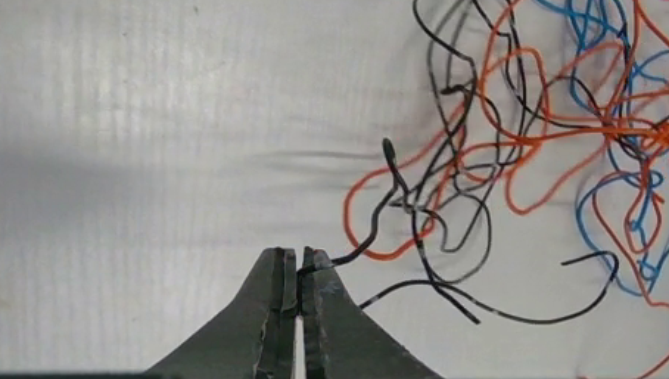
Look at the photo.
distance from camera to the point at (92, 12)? 18.0cm
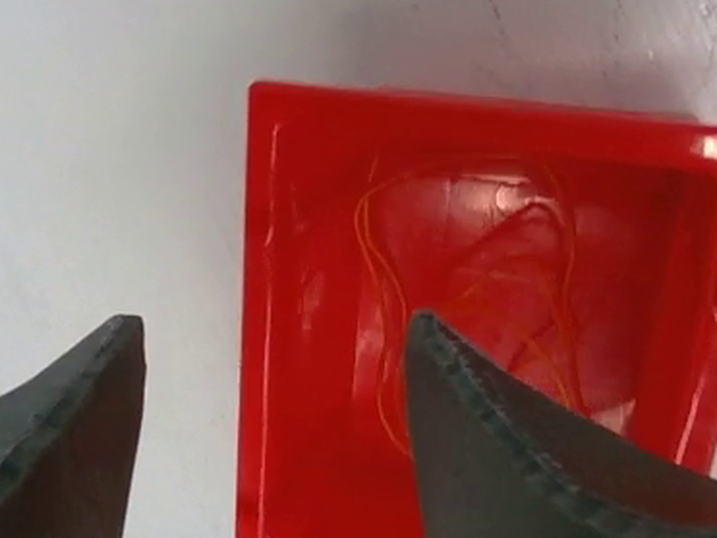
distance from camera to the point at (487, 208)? 27.7cm
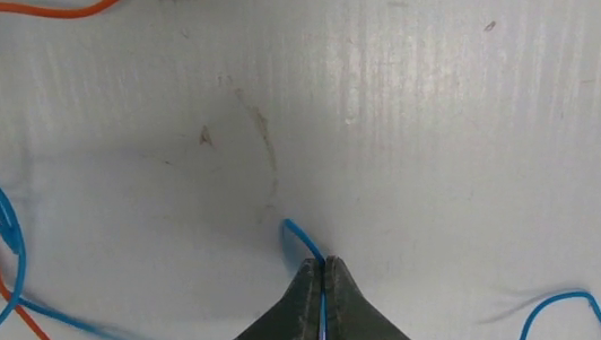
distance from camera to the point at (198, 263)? 15.2cm
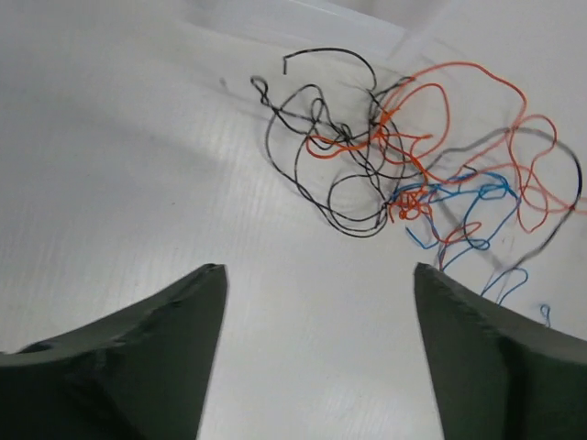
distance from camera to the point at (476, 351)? 7.6cm
